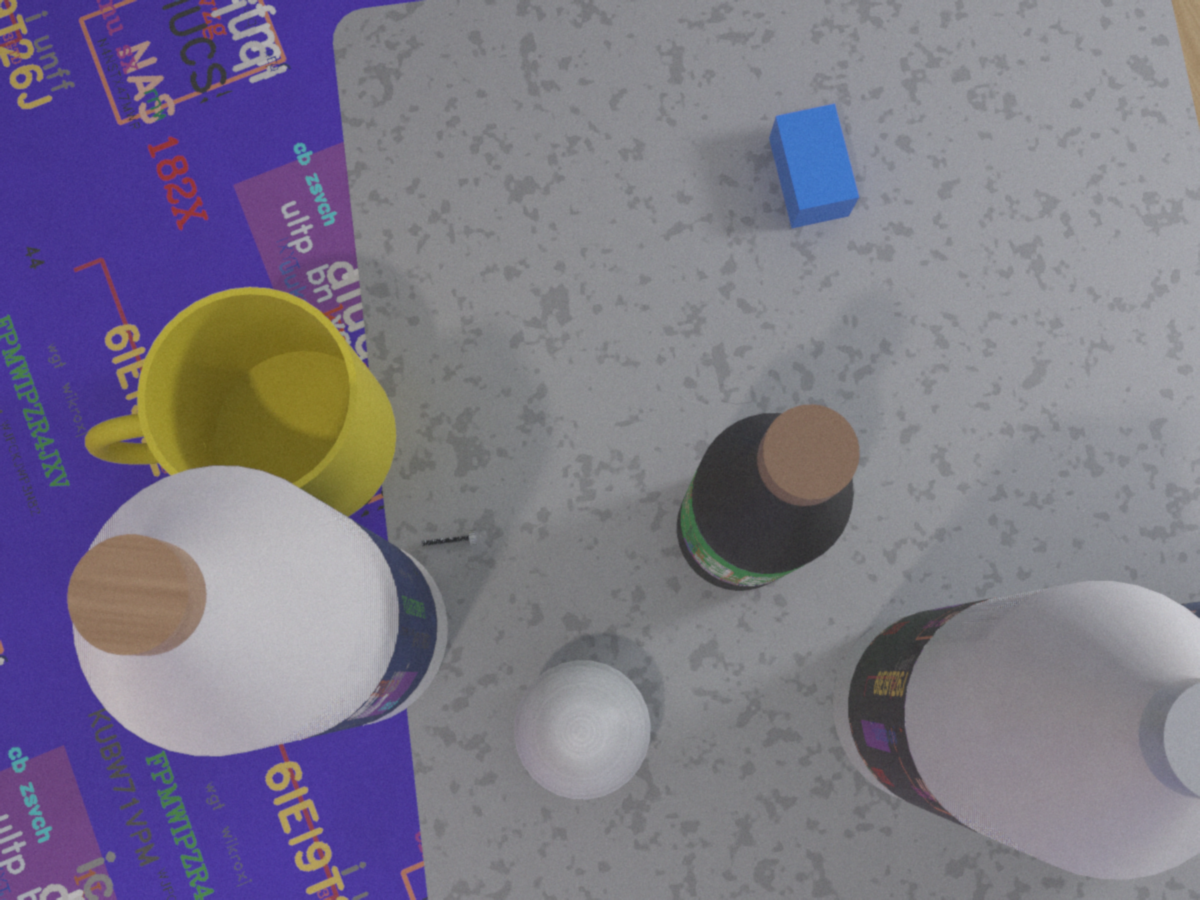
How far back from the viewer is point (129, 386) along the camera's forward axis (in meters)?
0.664

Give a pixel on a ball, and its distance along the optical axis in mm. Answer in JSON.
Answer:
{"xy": [582, 729], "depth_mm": 577}

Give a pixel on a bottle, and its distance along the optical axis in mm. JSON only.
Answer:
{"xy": [769, 496], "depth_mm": 448}

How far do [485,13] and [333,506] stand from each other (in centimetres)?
26.8

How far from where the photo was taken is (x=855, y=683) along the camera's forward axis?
1.930 feet

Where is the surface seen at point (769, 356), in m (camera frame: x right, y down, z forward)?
(0.083, -0.046, 0.665)

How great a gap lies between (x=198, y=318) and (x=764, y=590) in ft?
0.935

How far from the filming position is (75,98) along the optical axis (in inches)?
27.09

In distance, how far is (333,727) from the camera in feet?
1.611

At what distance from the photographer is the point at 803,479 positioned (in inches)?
16.63

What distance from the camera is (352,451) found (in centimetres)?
57.2

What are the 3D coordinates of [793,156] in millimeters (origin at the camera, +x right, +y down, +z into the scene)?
(93, -140, 652)

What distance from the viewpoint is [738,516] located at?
488 millimetres

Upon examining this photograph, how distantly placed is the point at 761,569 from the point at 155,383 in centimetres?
26.2

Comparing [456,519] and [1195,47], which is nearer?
[456,519]

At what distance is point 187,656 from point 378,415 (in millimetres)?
256

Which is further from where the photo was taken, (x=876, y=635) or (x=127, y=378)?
(x=127, y=378)

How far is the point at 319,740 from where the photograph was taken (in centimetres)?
63.7

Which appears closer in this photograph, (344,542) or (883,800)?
(344,542)
